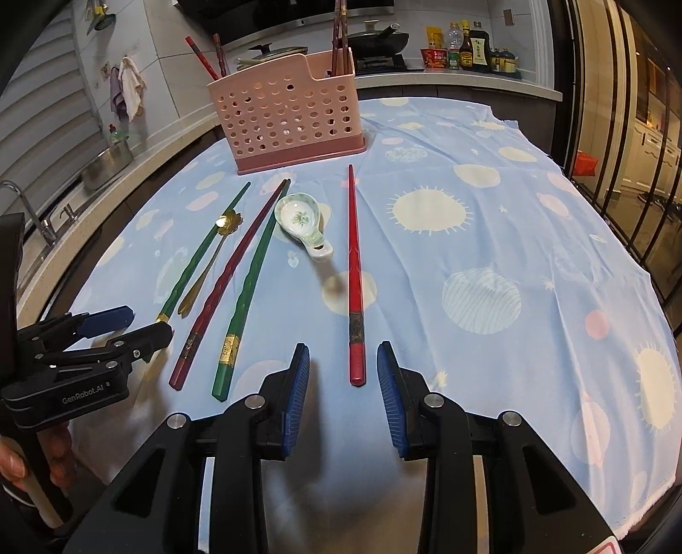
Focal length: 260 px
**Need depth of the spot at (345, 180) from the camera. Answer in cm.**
Looks like 25.7 cm.

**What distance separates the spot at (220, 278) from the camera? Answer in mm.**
Approximately 187 mm.

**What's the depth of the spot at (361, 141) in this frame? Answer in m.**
0.306 m from the camera.

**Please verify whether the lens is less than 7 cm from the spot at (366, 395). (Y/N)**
N

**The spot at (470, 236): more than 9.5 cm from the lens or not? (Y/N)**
Y

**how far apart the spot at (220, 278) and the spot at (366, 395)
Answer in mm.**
Somewhere around 139 mm.

